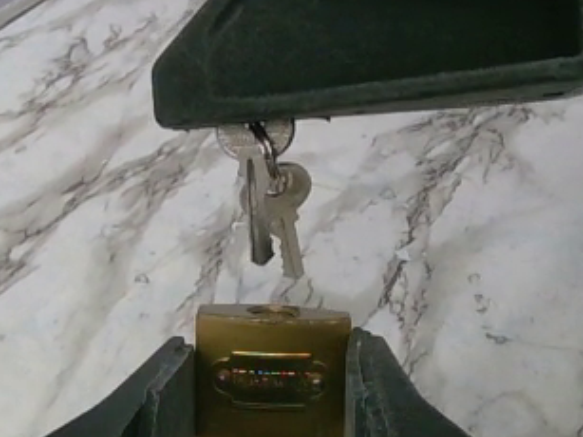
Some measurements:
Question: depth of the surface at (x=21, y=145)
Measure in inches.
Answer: Approximately 18.9 inches.

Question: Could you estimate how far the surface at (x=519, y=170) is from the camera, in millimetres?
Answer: I'd estimate 399 millimetres.

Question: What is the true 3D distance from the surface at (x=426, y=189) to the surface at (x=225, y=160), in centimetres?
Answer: roughly 11.9 centimetres

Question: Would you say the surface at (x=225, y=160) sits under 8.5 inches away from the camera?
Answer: no

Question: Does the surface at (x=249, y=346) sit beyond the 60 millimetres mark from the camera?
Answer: yes

